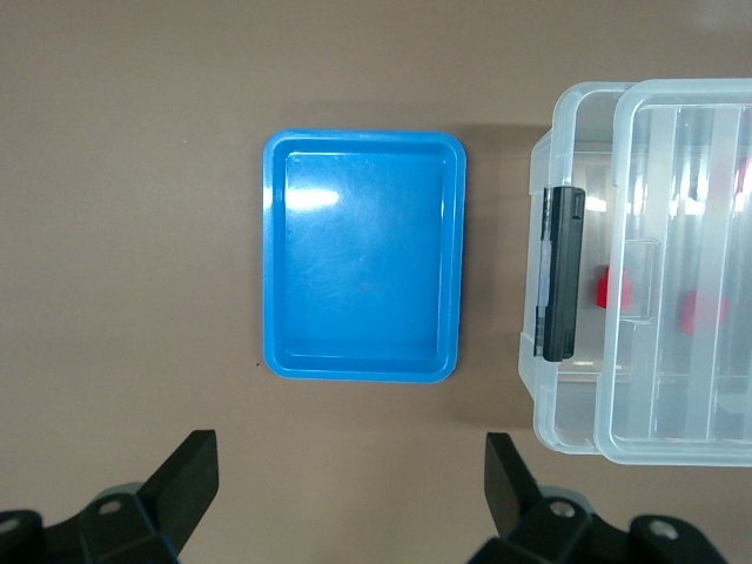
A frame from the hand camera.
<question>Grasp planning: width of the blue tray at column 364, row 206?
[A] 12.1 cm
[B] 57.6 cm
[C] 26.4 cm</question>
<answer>C</answer>
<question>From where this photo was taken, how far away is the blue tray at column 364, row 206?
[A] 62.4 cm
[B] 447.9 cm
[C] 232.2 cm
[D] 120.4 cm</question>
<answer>A</answer>
